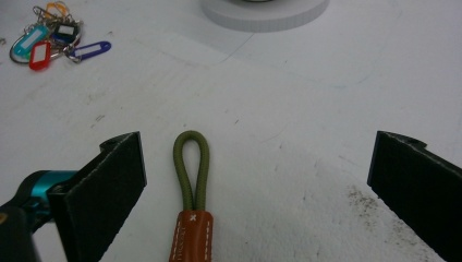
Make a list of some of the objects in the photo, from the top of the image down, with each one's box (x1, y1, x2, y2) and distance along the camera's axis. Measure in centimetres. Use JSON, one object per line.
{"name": "white round base", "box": [202, 0, 329, 33], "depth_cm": 26.1}
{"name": "key ring with tags", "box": [10, 1, 111, 71], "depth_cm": 28.1}
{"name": "green cord leather strap", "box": [173, 131, 209, 211], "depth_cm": 15.5}

